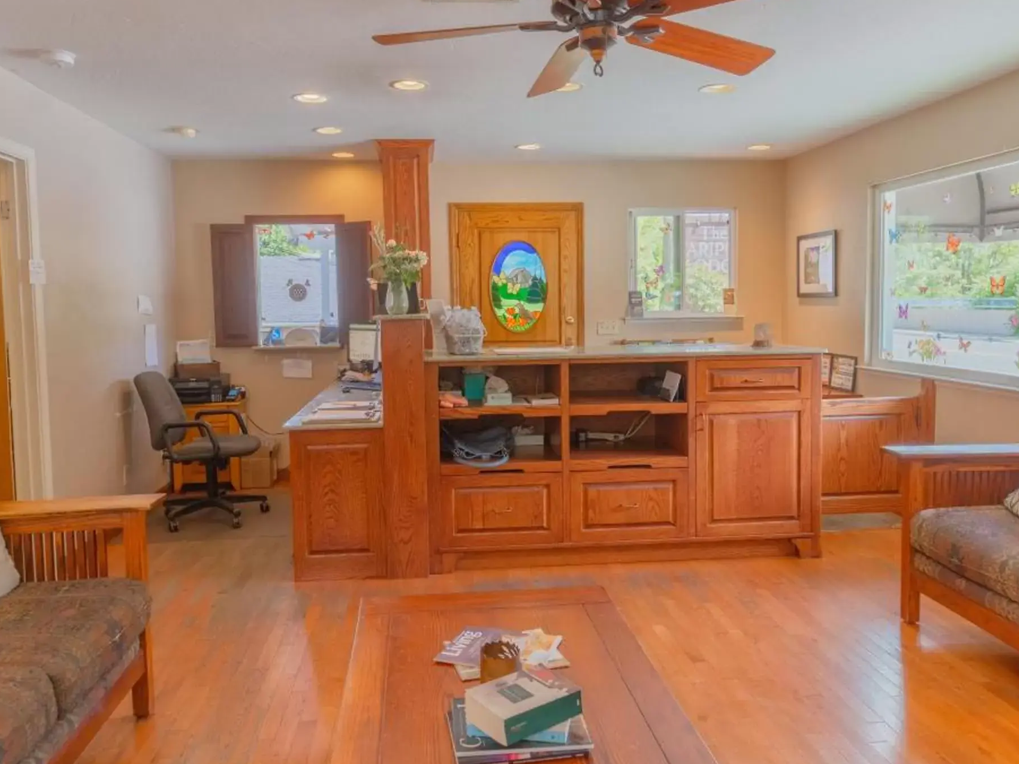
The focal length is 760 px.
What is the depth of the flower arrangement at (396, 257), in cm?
366.2
